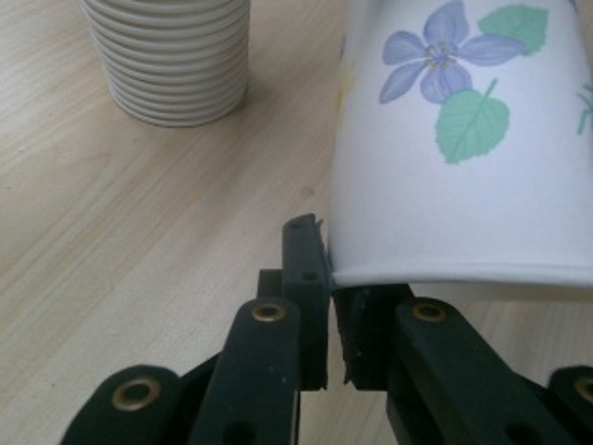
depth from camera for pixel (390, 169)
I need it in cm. 7.6 cm from the camera.
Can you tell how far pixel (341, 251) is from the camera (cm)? Close to 8.6 cm.
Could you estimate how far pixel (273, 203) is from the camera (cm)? 18.4 cm or so.
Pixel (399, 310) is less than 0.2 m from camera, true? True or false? True.
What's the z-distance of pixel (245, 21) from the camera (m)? I'd say 0.181 m.
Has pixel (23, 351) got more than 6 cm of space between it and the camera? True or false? True.
